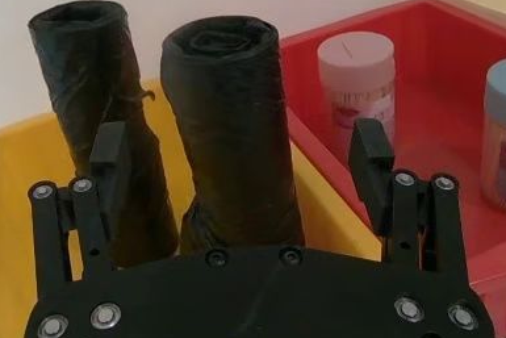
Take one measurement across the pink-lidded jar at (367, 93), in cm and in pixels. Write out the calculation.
Physical span ≈ 4.7 cm
Endpoints: (326, 96), (394, 92)
Apparent span = √((394 − 326)² + (96 − 92)²) = 68 px
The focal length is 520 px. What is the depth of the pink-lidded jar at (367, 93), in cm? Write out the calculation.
Depth = focal length × physical span / apparent span = 520 × 4.7 / 68 = 35.9 cm
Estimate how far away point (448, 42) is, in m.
0.42
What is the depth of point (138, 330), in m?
0.11
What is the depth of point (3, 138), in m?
0.36
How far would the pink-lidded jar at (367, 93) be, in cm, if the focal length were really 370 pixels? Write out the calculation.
Depth = focal length × physical span / apparent span = 370 × 4.7 / 68 = 25.6 cm
